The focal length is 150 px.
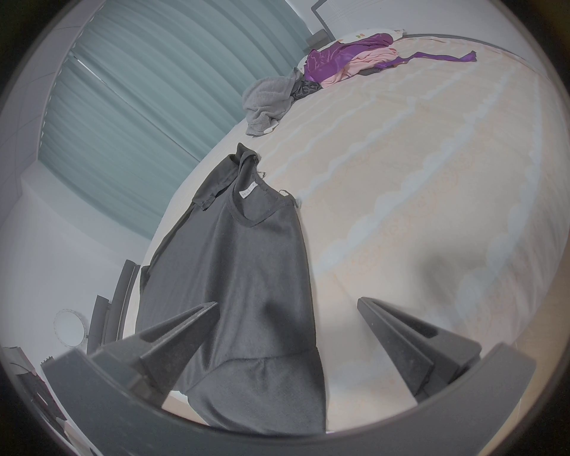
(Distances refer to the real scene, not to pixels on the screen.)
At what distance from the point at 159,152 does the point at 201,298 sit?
1864mm

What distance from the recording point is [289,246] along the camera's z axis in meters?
0.133

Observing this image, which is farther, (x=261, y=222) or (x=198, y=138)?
(x=198, y=138)

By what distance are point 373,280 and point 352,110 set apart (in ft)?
0.792

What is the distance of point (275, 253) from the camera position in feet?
0.455

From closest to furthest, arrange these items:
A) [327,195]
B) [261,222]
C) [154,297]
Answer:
1. [327,195]
2. [261,222]
3. [154,297]

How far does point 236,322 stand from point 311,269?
3.27 inches

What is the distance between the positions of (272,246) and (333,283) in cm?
6.7

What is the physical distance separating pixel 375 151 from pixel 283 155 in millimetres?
146

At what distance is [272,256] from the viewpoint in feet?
0.453

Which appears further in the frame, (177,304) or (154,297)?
(154,297)

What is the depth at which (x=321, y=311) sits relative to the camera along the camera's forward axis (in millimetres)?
94

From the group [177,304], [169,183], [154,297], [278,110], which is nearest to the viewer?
[177,304]

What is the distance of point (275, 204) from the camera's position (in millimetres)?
175

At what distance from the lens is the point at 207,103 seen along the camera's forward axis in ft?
3.555

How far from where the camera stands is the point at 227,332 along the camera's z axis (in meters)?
0.120

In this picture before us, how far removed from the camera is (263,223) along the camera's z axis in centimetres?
17.1

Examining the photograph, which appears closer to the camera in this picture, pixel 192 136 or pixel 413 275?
pixel 413 275

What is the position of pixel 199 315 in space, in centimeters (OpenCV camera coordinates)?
(-4.6, 4.8, 7.1)

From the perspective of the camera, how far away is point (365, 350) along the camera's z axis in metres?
0.066

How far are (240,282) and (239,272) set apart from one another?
1.2cm

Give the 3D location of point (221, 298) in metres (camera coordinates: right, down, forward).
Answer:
(-0.067, 0.075, 0.148)

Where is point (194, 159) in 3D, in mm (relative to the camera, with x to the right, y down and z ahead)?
(-978, -734, 1430)
